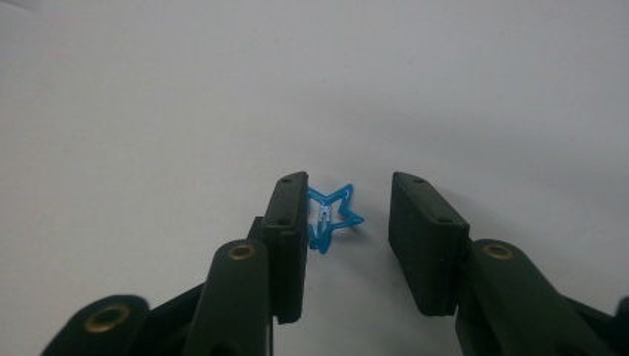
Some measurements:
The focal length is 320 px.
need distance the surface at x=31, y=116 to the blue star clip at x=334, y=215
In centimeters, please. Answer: 19 centimeters
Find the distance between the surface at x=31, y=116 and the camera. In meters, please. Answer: 0.19 meters
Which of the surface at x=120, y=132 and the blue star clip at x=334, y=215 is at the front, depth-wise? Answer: the blue star clip at x=334, y=215
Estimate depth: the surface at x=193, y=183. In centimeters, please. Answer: 15 centimeters
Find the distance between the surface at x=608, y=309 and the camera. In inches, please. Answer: 4 inches
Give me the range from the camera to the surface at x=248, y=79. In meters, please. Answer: 0.16 meters
